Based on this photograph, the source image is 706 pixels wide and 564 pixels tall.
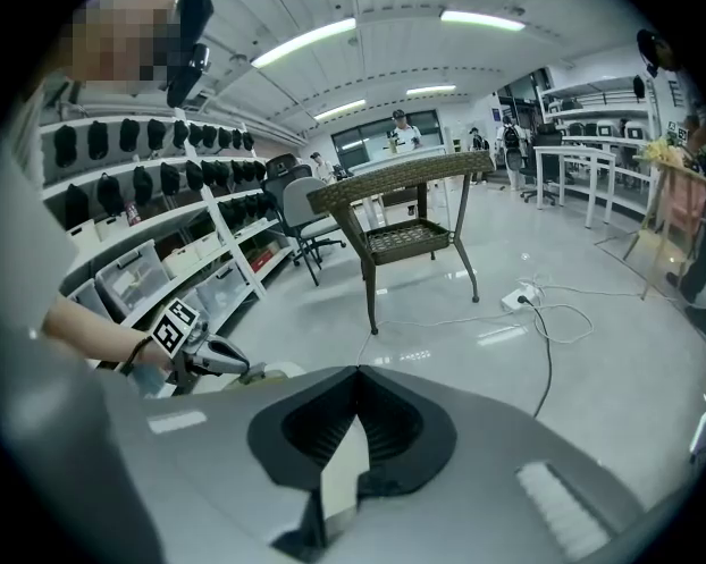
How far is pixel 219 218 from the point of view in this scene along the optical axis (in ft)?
4.029

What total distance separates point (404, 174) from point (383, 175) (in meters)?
0.064

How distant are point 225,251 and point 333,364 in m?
1.291

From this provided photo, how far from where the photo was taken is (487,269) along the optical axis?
0.892 m

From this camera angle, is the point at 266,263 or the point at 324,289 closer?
the point at 324,289

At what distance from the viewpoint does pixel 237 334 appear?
3.886 ft

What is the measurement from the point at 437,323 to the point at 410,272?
495 mm

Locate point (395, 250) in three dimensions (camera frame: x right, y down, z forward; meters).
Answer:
(0.179, -0.134, 0.703)

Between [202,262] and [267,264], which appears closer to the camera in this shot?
[202,262]

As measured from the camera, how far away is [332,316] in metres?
1.030

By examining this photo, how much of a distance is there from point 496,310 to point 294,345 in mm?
1054

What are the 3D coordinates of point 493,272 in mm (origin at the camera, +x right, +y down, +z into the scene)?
(835, -57, 850)

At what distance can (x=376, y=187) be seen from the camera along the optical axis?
463 mm

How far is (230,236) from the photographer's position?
1342 mm

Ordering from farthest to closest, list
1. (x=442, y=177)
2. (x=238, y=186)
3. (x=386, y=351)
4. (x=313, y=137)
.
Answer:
(x=313, y=137)
(x=238, y=186)
(x=386, y=351)
(x=442, y=177)

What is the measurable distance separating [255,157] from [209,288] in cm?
176.4

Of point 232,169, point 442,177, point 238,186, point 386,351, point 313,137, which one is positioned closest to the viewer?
point 442,177

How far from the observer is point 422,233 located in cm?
83.8

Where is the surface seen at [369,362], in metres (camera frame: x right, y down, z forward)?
(0.068, 0.341, 0.683)

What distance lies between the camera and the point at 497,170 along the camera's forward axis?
3360mm

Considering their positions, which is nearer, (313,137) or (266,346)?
(266,346)

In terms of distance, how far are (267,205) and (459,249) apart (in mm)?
1992

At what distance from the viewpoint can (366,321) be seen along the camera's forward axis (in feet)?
2.955
